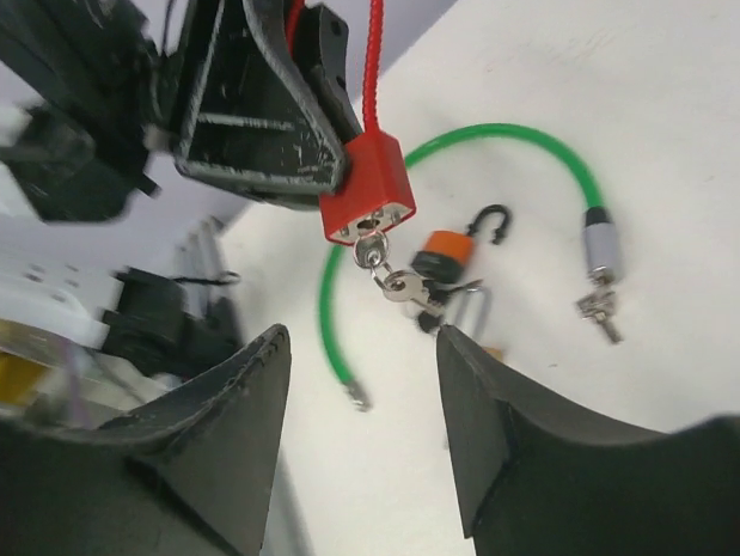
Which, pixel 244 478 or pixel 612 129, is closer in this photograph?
pixel 244 478

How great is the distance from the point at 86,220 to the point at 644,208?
1.276ft

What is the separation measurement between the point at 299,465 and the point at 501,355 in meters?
0.20

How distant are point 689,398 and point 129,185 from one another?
358 millimetres

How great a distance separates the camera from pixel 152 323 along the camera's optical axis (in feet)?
1.44

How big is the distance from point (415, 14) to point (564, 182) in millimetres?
463

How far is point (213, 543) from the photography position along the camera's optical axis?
78 mm

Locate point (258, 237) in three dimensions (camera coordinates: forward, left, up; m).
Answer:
(0.638, 0.153, 0.056)

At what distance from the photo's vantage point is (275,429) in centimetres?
12.4

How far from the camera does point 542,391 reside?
0.09 m

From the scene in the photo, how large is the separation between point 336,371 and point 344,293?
9.0cm

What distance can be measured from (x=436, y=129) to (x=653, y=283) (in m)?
0.30

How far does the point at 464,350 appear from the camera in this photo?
117mm

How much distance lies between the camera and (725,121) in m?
0.33

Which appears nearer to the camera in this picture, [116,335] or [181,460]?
[181,460]

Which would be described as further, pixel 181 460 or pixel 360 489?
pixel 360 489

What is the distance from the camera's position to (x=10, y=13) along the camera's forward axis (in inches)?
8.57

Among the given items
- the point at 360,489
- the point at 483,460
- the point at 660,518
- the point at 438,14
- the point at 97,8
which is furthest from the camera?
the point at 438,14

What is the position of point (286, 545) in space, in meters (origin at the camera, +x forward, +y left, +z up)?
(0.370, 0.067, -0.215)

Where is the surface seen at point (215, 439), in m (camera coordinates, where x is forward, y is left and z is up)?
(0.076, 0.025, -0.026)

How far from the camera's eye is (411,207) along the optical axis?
161 mm

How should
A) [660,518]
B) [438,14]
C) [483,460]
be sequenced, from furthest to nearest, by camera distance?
1. [438,14]
2. [483,460]
3. [660,518]

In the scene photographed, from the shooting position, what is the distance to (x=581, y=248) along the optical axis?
34.8 cm
